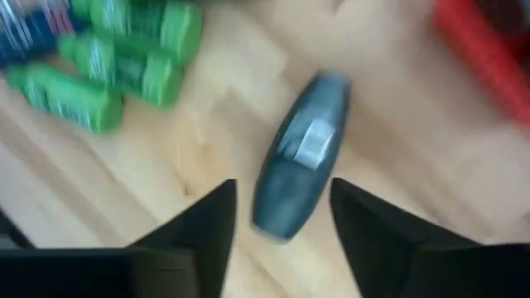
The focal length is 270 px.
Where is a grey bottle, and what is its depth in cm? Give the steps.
Position in the image: (300, 157)
Edge pixels: (272, 141), (333, 167)
Span in pixels = sqrt((333 - 272)^2 + (167 - 141)^2) = 66 px
Actual span: about 4.2 cm
Depth = focal length * actual span / span in pixels = 270 * 4.2 / 66 = 17.2 cm
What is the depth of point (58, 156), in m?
0.254
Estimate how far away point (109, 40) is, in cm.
19.6
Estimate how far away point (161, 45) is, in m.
0.185
